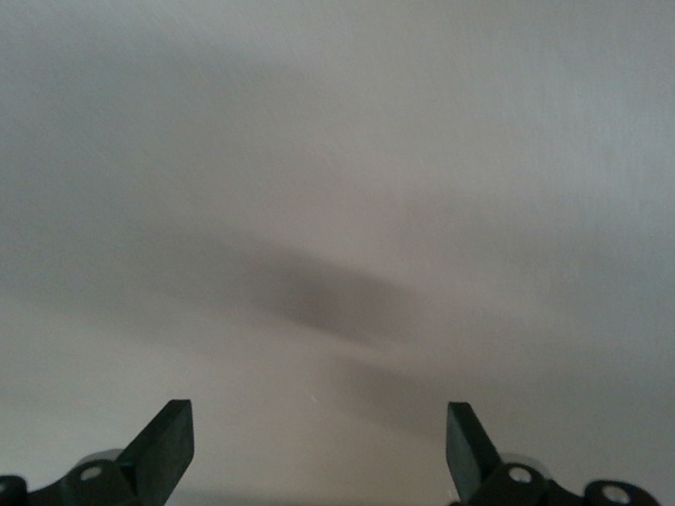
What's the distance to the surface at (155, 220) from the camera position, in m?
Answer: Its depth is about 0.208 meters.
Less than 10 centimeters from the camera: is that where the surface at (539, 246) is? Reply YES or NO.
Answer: NO
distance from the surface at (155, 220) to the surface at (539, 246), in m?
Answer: That's roughly 0.178 meters.
